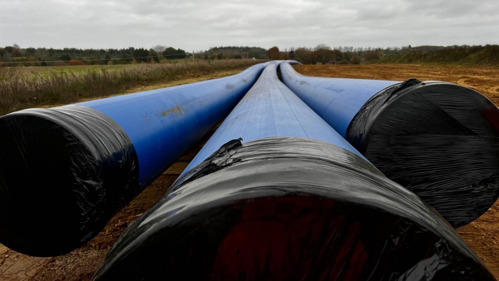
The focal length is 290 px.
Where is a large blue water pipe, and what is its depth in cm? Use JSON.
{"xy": [270, 118], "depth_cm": 126.9}
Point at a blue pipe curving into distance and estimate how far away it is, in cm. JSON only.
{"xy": [287, 209], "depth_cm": 61.0}
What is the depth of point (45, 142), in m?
1.076
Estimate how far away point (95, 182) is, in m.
1.099
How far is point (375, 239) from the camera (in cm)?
60.3
